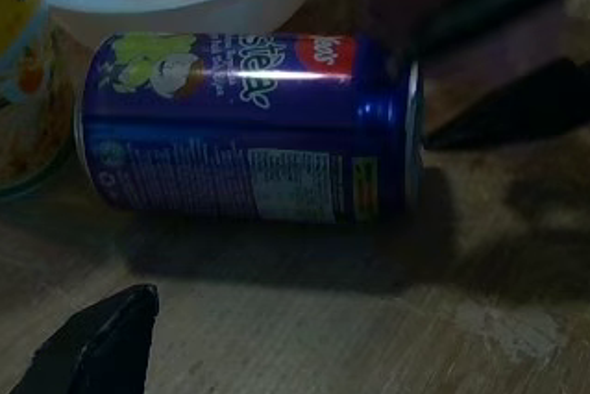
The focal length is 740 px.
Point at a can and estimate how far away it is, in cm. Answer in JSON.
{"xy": [282, 126], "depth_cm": 23.5}
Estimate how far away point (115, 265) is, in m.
0.27
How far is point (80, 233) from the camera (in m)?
0.28
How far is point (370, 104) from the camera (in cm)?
23.1
